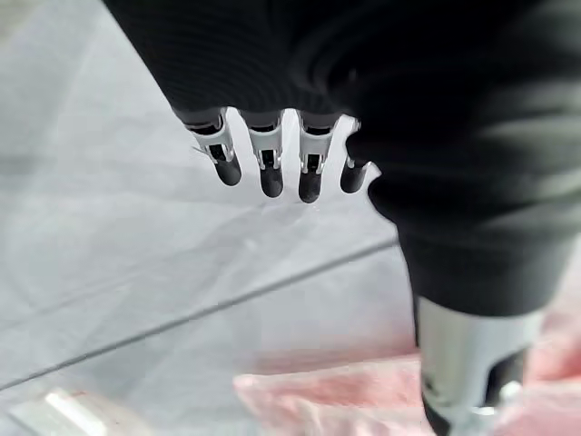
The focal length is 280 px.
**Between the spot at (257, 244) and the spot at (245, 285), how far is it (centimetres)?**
5.0 centimetres.

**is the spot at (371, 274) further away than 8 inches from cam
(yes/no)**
Yes.

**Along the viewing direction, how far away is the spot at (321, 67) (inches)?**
2.4 inches.

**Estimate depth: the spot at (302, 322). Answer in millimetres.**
295 millimetres.

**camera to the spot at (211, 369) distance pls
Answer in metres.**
0.347 metres.

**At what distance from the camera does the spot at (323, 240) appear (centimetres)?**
25.2 centimetres.

